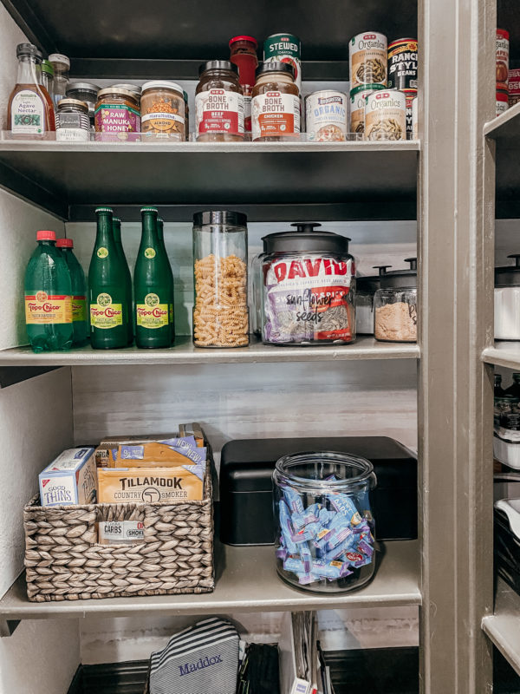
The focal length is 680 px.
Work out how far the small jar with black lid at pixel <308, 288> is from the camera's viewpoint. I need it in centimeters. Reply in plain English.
From the lens, the small jar with black lid at pixel <308, 288> is about 113.1 centimeters away.
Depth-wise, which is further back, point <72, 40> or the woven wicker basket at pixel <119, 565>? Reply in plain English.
Between point <72, 40> and the woven wicker basket at pixel <119, 565>, the object deeper in the scene is point <72, 40>.
